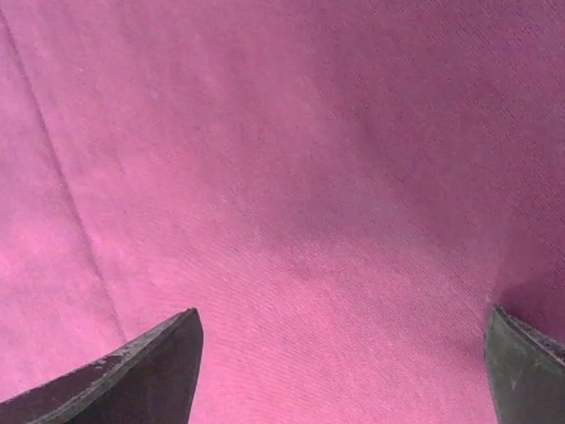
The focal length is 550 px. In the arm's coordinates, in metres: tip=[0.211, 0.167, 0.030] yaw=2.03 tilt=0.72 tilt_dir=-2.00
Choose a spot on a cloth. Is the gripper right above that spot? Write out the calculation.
Cloth: at (338, 152)
Spot straight below the gripper: (375, 301)
Error right in the picture ≈ -0.012 m
Error up in the picture ≈ 0.044 m
Picture right, in the arm's axes = (cos(yaw), sin(yaw)) = (cos(2.03), sin(2.03)) = (-0.443, 0.896)
Picture up, in the arm's axes = (-sin(yaw), cos(yaw)) = (-0.896, -0.443)
Move = error right × picture right + error up × picture up = -0.012 × (-0.443, 0.896) + 0.044 × (-0.896, -0.443) = (-0.034, -0.030) m
Target = tip + move = (0.211, 0.167) + (-0.034, -0.030) = (0.177, 0.137) m
Distance to move = √((-0.034)² + (-0.030)²) = 0.045 m
Lined up (within 0.02 m)? 0.045 ≥ 0.02, so no
